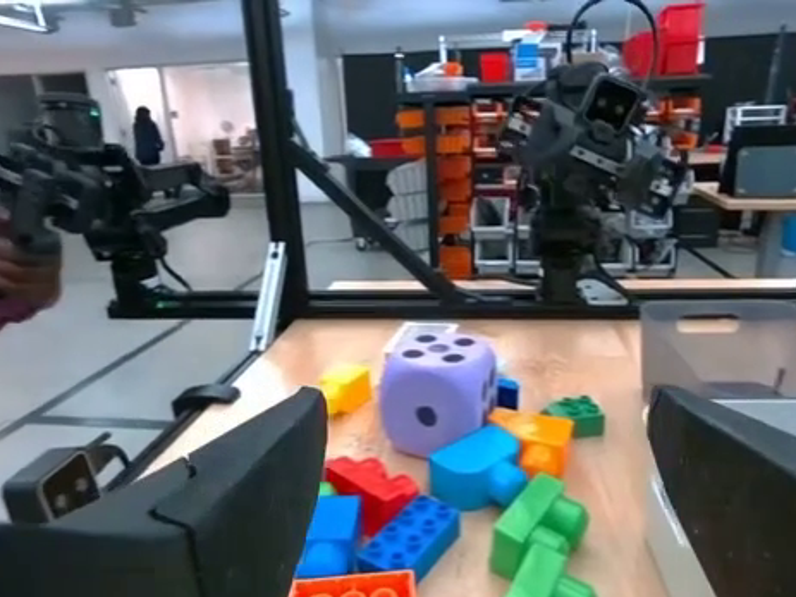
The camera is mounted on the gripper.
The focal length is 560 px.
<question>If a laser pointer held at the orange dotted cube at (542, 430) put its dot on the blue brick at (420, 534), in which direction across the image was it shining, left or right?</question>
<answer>left</answer>
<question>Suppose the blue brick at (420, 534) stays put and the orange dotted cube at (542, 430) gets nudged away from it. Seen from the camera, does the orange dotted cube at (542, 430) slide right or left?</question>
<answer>right</answer>
